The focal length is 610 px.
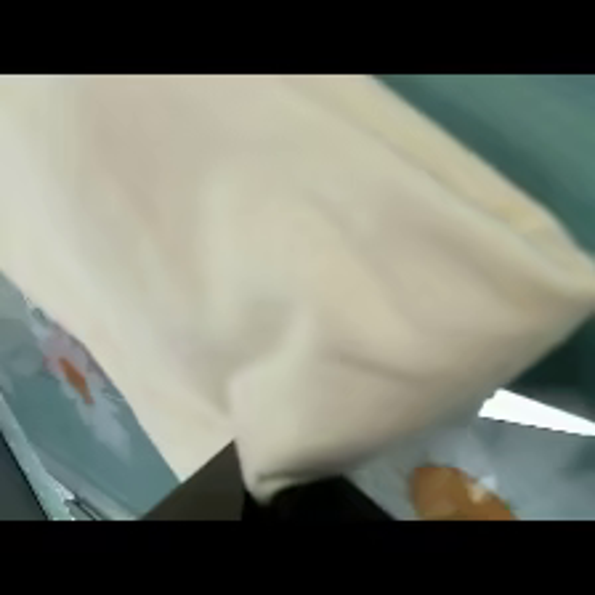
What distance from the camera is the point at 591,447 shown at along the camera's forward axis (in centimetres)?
12.5

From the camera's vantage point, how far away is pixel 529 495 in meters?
0.146

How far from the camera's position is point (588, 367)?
4.61 inches
